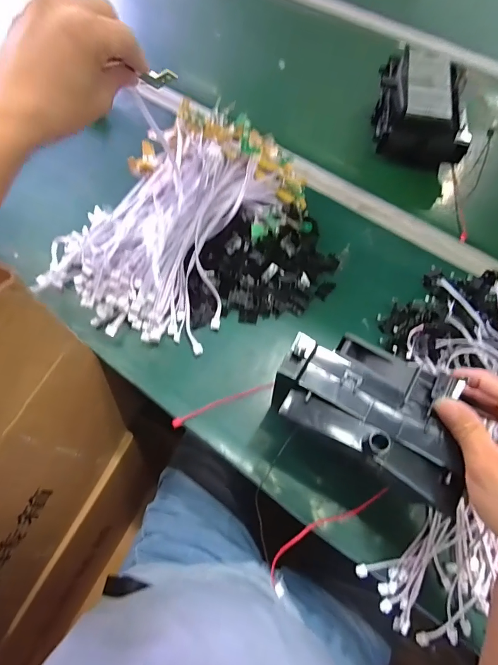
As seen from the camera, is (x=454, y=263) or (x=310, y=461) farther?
(x=454, y=263)

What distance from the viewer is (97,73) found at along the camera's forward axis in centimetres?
25.4

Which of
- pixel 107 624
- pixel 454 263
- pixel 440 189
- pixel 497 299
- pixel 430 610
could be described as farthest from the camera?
pixel 440 189

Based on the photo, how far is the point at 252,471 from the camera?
408mm

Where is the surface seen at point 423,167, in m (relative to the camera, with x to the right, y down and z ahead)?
(0.270, -0.254, 0.580)

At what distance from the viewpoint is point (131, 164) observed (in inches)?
22.16

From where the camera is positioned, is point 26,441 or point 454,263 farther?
point 454,263

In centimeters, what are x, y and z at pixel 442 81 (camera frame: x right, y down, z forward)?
(30.6, -39.5, 59.3)

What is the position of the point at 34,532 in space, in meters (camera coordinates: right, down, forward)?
(-0.284, 0.264, 0.499)

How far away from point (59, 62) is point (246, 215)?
299mm

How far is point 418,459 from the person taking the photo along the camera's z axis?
309mm

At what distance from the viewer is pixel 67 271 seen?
0.503 m

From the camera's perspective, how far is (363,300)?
19.51 inches

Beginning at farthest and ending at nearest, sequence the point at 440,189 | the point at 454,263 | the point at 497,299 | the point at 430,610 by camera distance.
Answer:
the point at 440,189 > the point at 454,263 > the point at 497,299 > the point at 430,610

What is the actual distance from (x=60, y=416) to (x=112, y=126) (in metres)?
0.505

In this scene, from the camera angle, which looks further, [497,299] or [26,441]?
[497,299]

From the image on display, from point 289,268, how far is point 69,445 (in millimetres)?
368

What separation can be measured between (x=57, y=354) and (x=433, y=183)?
577 mm

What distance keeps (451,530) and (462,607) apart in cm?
6.5

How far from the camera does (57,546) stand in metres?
0.577

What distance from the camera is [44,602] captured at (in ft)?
1.969

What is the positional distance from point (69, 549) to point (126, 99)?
29.90 inches

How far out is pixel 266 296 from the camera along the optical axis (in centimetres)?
49.0
